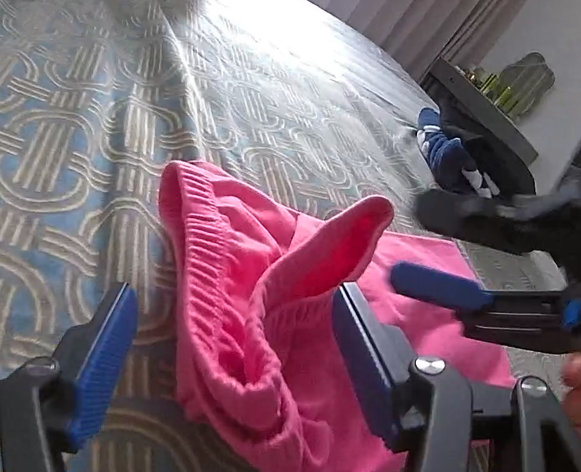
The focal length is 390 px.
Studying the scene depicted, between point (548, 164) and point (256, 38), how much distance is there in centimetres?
230.9

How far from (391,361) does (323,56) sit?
2.336 feet

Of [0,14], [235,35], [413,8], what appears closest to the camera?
[0,14]

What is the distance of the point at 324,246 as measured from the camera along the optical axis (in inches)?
6.14

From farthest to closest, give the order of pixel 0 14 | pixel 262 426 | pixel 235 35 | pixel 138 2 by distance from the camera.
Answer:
pixel 235 35 → pixel 138 2 → pixel 0 14 → pixel 262 426

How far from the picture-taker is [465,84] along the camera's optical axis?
228.9cm

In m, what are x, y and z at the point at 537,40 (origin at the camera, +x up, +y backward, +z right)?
(1.304, -2.102, 1.846)

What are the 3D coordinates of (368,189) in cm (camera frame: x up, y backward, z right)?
(4.6, -39.3, 8.1)

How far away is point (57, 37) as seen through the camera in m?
0.248

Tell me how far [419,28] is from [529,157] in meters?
1.117

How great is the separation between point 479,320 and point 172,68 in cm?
31.3

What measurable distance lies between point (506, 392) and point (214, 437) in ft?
0.376

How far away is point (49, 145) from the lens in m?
0.185

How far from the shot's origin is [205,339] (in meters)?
0.114

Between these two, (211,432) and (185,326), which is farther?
(211,432)

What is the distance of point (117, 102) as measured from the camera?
0.801 feet

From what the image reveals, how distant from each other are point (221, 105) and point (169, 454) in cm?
29.2

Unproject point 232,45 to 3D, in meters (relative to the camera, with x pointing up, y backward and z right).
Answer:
(0.246, -0.455, -0.071)

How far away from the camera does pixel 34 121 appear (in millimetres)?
187

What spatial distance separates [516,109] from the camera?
223.6cm

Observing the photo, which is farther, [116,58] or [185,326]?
[116,58]

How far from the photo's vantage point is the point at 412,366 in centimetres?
8.0

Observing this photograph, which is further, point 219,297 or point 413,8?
point 413,8
